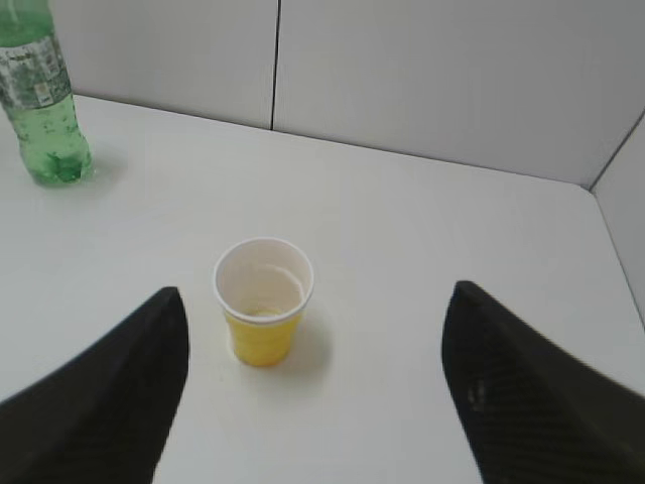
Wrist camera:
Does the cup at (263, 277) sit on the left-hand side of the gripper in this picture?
Yes
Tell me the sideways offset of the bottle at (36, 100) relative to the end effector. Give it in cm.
Left 22.6 centimeters
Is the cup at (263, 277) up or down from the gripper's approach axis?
Down
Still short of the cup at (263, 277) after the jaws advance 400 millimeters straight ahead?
No
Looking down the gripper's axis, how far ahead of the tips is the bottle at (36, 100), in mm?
321 millimeters
